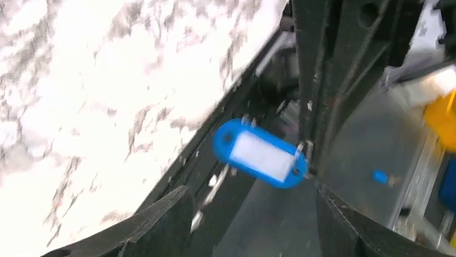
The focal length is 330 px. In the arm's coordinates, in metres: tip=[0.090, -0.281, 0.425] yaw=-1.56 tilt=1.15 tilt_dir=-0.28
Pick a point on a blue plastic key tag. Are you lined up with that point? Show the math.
Blue plastic key tag: at (247, 148)
Spot straight below the gripper: (118, 207)
Offset right in the image: about 0.003 m
Offset up in the image: about 0.023 m
Image right, in the arm's axes = (cos(yaw), sin(yaw)) = (cos(-1.56), sin(-1.56)) = (0.011, -1.000)
Image up, in the arm's axes = (-sin(yaw), cos(yaw)) = (1.000, 0.011)
Move = offset right * image right + offset up * image up = 0.003 * (0.011, -1.000) + 0.023 * (1.000, 0.011) = (0.023, -0.003) m
Goal = tip + move = (0.090, -0.281) + (0.023, -0.003) = (0.113, -0.284) m
Length of the move = sqrt(0.023^2 + (-0.003)^2) = 0.023 m
Lined up (within 0.02 m)? 0.023 >= 0.02, so no
